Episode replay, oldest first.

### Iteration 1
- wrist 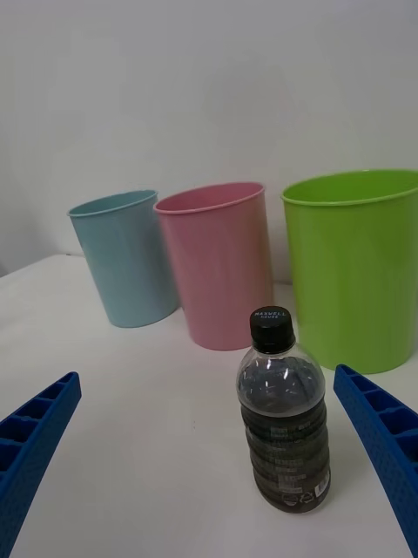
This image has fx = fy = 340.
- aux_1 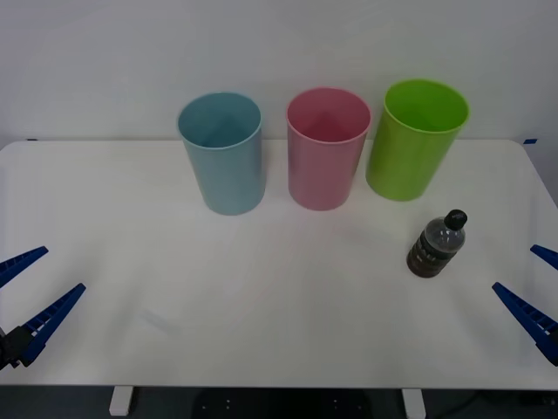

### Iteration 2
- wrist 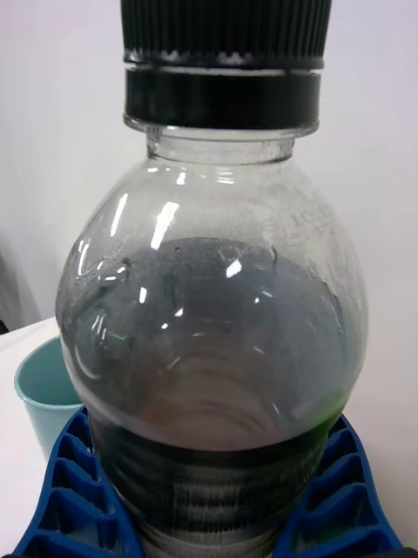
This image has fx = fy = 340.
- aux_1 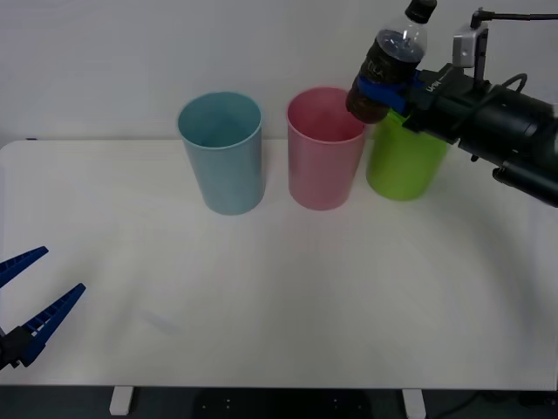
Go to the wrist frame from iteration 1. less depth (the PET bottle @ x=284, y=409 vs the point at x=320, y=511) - the PET bottle @ x=284, y=409
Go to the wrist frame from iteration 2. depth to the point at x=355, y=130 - 27.7 cm
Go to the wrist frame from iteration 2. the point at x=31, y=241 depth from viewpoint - 103.7 cm
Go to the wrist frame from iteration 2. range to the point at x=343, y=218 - 30.6 cm
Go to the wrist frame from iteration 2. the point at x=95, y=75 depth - 55.9 cm
